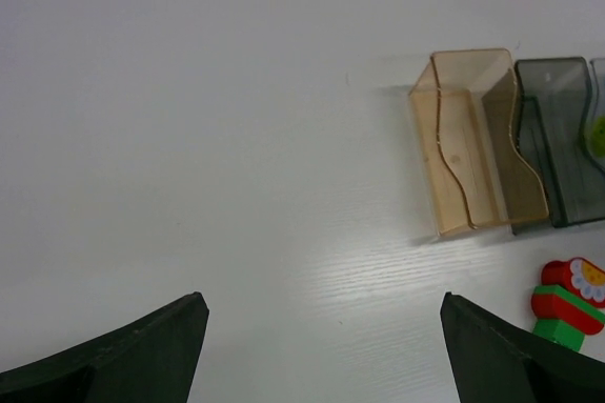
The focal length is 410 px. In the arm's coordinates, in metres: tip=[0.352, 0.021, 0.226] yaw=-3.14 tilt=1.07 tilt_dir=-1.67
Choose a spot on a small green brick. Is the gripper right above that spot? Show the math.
Small green brick: at (555, 330)
Going straight down, the gripper lands at: (285, 321)
Gap right in the image: about 0.250 m
Gap up in the image: about -0.010 m
Image right, in the arm's axes = (cos(yaw), sin(yaw)) = (cos(-3.14), sin(-3.14)) = (-1.000, -0.002)
Image up, in the arm's axes = (-sin(yaw), cos(yaw)) = (0.002, -1.000)
Move = gap right * image right + gap up * image up = 0.250 * (-1.000, -0.002) + (-0.010) * (0.002, -1.000) = (-0.250, 0.009) m
New position = tip + move = (0.352, 0.021) + (-0.250, 0.009) = (0.102, 0.030) m
Length of the move = sqrt((-0.250)^2 + 0.009^2) = 0.250 m
Lined up (within 0.02 m)? 0.250 >= 0.02, so no
